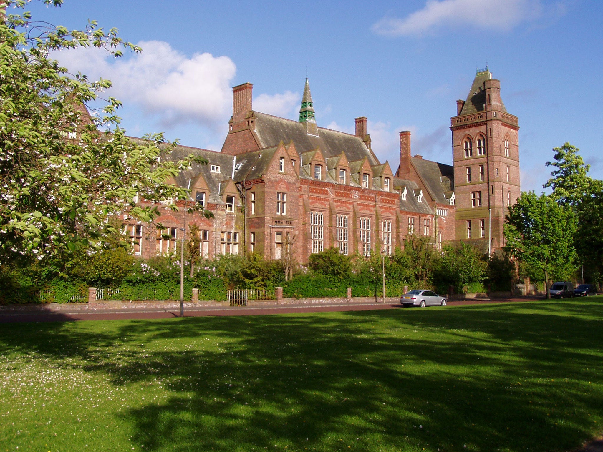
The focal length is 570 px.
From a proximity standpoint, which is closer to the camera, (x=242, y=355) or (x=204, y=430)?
(x=204, y=430)

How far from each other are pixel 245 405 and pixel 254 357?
5369 mm

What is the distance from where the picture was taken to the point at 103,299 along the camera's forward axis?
4156cm

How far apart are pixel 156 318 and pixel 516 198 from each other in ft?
203

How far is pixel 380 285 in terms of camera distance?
190ft

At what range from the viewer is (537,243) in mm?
59250

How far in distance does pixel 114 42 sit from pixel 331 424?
10.1 meters

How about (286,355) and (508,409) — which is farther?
(286,355)

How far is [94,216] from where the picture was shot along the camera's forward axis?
11.4 m

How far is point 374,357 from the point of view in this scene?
15789 millimetres

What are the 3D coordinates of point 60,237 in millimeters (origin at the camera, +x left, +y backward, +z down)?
(5104, -11961, 252)

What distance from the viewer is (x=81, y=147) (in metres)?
13.5

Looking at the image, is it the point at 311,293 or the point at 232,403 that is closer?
the point at 232,403

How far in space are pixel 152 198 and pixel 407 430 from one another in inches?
323

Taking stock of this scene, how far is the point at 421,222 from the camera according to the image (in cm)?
7731

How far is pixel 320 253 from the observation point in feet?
183

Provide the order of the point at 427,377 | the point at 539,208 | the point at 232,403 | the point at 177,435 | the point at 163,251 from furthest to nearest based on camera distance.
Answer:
the point at 539,208
the point at 163,251
the point at 427,377
the point at 232,403
the point at 177,435

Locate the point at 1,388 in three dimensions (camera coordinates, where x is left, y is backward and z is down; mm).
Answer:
(6619, -12469, 3594)

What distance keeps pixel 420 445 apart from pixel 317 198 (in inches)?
2078

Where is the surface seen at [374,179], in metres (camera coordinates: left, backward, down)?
(-9.07, -69.81, -5.80)

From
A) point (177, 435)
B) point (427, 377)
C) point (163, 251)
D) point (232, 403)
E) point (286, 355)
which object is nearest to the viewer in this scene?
point (177, 435)

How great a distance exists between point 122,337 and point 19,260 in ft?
21.8

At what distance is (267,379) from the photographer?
43.3 ft
